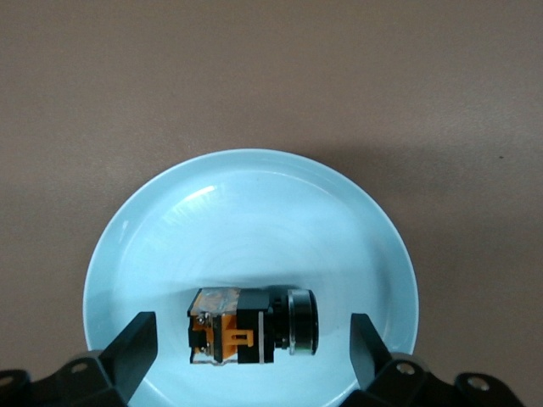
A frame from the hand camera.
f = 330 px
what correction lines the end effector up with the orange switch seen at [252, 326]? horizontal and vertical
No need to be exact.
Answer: 1 mm to the left, then 2 mm up.
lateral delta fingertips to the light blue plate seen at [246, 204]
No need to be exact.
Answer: 6 mm to the left.
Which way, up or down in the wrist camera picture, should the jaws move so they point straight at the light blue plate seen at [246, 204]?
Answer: Up.
